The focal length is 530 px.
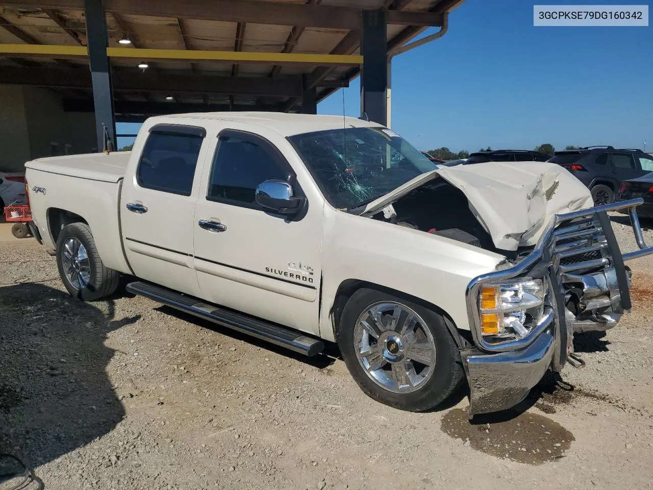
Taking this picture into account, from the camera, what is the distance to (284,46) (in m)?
12.2

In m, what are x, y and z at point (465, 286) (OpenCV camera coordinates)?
(0.76, 0.23, 2.92)

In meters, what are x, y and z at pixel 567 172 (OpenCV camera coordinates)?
(1.98, -0.59, 4.37)

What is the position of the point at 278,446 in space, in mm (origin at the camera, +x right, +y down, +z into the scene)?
(-278, 1175, 3098)

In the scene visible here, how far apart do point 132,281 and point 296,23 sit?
220 inches

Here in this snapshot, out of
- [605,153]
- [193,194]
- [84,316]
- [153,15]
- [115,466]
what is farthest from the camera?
[605,153]

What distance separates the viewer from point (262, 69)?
15344 mm

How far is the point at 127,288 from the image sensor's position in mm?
4926

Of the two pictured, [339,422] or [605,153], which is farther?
[605,153]

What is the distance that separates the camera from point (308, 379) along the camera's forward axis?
154 inches

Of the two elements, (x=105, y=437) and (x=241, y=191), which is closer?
(x=105, y=437)

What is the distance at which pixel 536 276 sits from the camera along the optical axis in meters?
3.05

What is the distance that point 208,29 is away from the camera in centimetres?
1080

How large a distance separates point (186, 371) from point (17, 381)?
3.88 ft

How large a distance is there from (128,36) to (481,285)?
1078cm

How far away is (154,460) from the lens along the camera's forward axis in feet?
9.70

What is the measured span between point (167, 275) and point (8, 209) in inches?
237

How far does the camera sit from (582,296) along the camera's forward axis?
12.3ft

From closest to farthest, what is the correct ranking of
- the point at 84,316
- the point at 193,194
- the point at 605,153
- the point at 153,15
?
the point at 193,194 < the point at 84,316 < the point at 153,15 < the point at 605,153

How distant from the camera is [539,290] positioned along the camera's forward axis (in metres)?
3.10

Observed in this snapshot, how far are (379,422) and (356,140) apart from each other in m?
2.27

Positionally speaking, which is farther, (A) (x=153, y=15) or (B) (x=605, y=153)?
(B) (x=605, y=153)

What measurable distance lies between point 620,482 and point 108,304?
15.5ft
